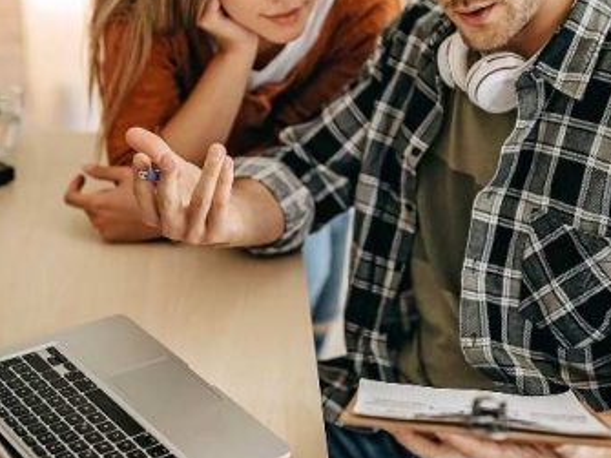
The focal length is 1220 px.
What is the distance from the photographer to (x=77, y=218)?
1.60 metres

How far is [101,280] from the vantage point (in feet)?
4.75

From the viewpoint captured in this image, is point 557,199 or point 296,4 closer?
point 557,199

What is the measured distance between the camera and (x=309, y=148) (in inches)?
62.9

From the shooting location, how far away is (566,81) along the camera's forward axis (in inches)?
51.4

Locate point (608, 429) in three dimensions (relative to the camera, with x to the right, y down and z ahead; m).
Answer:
(0.24, 0.16, 0.98)

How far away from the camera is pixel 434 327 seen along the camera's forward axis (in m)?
1.50

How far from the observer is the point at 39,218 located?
1597mm

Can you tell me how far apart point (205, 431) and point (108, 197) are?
18.6 inches

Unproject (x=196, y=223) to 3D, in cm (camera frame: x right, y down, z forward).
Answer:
(-13, -1, 141)

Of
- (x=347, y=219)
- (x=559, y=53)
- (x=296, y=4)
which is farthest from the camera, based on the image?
(x=347, y=219)

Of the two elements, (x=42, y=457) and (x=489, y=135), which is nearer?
(x=42, y=457)

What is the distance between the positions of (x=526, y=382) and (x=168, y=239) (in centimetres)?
49

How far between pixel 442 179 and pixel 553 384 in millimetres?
290

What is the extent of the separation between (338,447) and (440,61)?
19.1 inches

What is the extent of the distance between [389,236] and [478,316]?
8.1 inches

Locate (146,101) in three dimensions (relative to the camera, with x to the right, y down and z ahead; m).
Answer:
(-0.24, -0.19, 1.81)

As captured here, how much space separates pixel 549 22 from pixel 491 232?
25cm

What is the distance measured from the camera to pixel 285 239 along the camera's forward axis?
151 cm

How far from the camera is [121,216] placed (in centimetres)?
152

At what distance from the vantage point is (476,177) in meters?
1.45

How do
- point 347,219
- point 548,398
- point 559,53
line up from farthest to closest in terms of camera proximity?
point 347,219 > point 559,53 > point 548,398

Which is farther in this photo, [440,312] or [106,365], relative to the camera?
[440,312]
